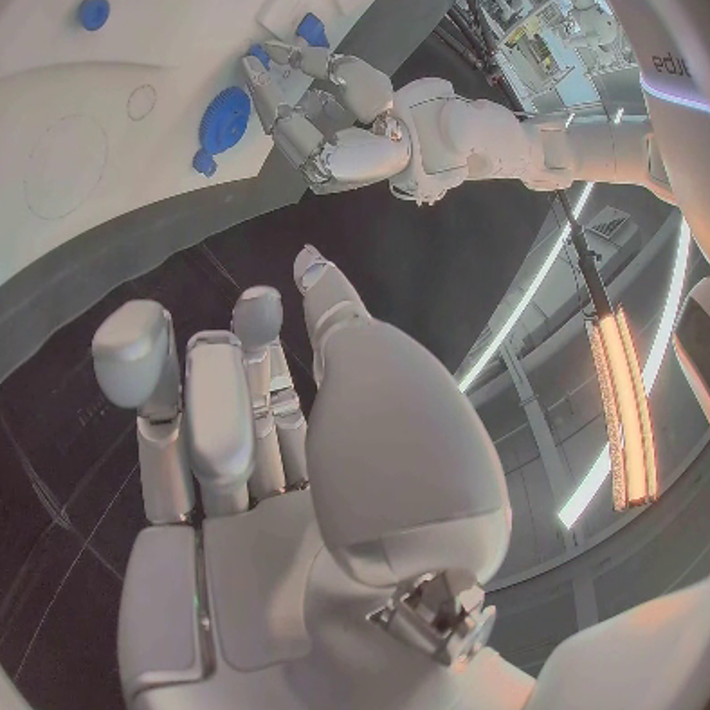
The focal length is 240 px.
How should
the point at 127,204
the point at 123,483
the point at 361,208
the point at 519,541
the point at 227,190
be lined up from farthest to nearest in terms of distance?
the point at 519,541, the point at 361,208, the point at 123,483, the point at 227,190, the point at 127,204

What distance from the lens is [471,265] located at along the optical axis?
1.01 metres

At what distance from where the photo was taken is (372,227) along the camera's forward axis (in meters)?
0.89

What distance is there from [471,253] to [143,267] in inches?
44.40

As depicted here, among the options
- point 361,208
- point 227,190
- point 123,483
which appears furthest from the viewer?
point 361,208

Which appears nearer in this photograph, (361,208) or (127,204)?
(127,204)

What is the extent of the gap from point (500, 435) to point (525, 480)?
1.674 feet

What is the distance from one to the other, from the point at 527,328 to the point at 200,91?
3.42 meters

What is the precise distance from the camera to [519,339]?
269.3 centimetres

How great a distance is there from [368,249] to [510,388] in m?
2.41

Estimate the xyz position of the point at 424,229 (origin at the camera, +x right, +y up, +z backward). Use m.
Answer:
(0.286, 0.400, -0.912)

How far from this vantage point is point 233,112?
166 millimetres

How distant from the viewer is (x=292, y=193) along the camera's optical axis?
61.1cm

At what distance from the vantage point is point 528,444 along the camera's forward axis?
2128mm

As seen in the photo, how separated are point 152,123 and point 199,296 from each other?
2.135ft

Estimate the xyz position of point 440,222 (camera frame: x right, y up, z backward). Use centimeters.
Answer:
(35.8, 42.9, -90.9)

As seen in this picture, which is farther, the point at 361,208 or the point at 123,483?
the point at 361,208

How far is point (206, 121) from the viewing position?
6.07 inches

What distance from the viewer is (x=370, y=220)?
87.4 centimetres

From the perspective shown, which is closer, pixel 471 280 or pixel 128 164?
pixel 128 164

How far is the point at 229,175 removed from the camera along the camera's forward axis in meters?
0.27

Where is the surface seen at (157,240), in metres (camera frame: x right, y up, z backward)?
(-0.238, 0.112, -0.220)

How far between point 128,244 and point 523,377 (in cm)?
277.0
